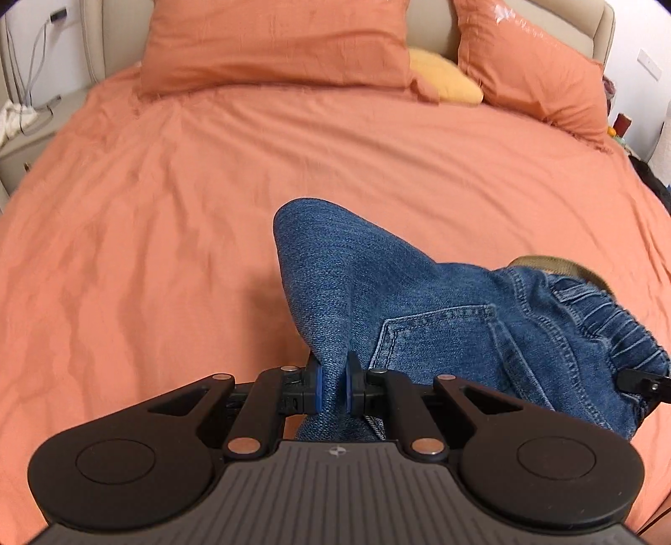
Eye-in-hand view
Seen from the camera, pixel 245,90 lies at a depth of 527 millimetres.
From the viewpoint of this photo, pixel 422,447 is 58 millimetres away.
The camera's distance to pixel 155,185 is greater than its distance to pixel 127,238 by 59 millimetres.
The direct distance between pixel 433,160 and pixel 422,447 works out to 460 millimetres.
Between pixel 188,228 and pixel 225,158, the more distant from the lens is pixel 225,158.
